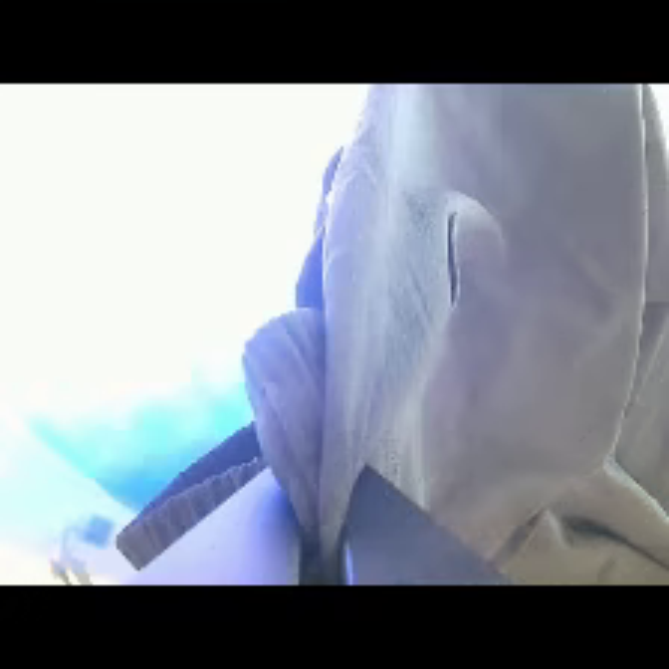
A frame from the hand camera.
Input: Give me the range from the camera to the surface at (x=180, y=353). Answer in centimeters. Number only.
Output: 29.9
Input: Give me the range from the camera to the surface at (x=228, y=359). Answer in centimeters. Number only.
Output: 31.1
Input: Give me the range from the camera to the surface at (x=82, y=374). Answer in centimeters. Number only.
Output: 27.9
Input: Give me the range from the camera to the surface at (x=123, y=365). Answer in centimeters. Number only.
Output: 28.8
